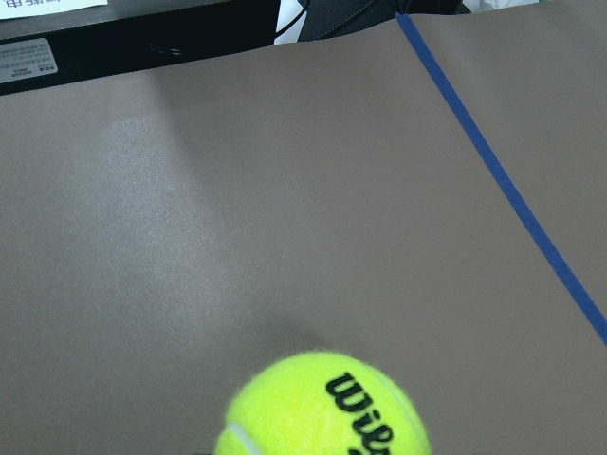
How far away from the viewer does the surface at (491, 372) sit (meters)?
approx. 0.205 m

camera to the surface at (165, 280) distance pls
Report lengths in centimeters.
approx. 19.5 cm

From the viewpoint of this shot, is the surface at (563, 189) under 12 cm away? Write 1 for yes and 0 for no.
0

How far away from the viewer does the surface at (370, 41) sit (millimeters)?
approx. 295 mm

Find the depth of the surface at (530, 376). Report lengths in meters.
approx. 0.209 m

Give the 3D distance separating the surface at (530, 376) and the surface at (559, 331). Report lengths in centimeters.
approx. 3.2 cm

